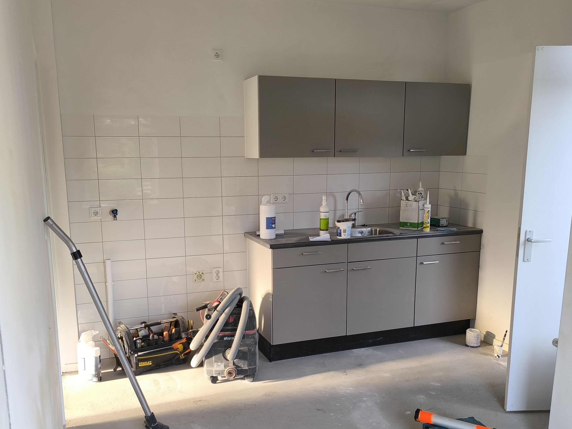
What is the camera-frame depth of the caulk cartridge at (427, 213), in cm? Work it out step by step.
Edges: (428, 190), (426, 231)
Physical size across the line of sight ~ 32.6 cm
Apparent size = sqrt((428 - 426)**2 + (231 - 190)**2) = 41 px
Focal length ~ 540 px
Distance from the camera = focal length * physical size / apparent size = 540 * 32.6 / 41 = 429.4 cm
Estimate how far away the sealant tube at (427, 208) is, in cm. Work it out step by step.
Edges: (428, 190), (426, 231)
Physical size across the line of sight ~ 32.6 cm
Apparent size = sqrt((428 - 426)**2 + (231 - 190)**2) = 41 px
Distance from the camera = focal length * physical size / apparent size = 540 * 32.6 / 41 = 429.4 cm
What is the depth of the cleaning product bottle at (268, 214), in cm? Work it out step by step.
Edges: (267, 195), (267, 239)
Physical size across the line of sight ~ 33.0 cm
Apparent size = 239 - 195 = 44 px
Distance from the camera = focal length * physical size / apparent size = 540 * 33.0 / 44 = 405.0 cm
